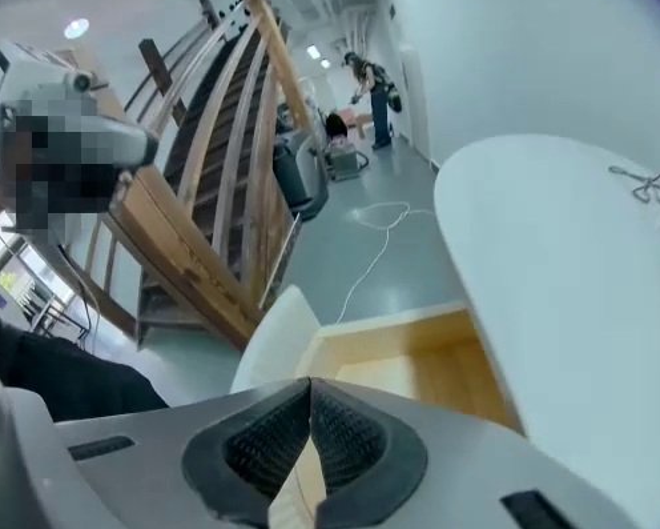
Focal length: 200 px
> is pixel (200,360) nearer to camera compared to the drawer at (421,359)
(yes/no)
no
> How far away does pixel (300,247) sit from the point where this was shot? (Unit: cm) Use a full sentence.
The estimated depth of pixel (300,247) from the camera is 158.1 centimeters.
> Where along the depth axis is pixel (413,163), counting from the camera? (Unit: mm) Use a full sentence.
The estimated depth of pixel (413,163) from the camera is 2293 millimeters.
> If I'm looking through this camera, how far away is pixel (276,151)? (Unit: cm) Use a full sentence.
Pixel (276,151) is at a depth of 145.4 centimeters.
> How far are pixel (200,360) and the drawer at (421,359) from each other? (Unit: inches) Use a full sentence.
As the crow flies, pixel (200,360) to the drawer at (421,359) is 51.1 inches.
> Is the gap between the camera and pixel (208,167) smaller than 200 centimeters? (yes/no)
yes
